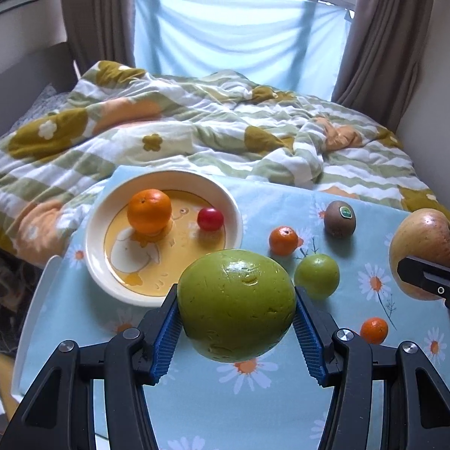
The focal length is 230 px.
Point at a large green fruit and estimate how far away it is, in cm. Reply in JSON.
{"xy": [237, 303], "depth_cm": 8.5}
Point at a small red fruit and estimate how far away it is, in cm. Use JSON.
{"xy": [210, 218], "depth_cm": 28.3}
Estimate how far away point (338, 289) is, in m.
0.275
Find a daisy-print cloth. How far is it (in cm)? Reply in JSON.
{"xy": [316, 395], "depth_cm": 19.5}
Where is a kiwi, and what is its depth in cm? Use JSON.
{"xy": [339, 218], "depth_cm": 30.2}
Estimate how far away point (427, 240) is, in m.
0.120
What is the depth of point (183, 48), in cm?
110.1
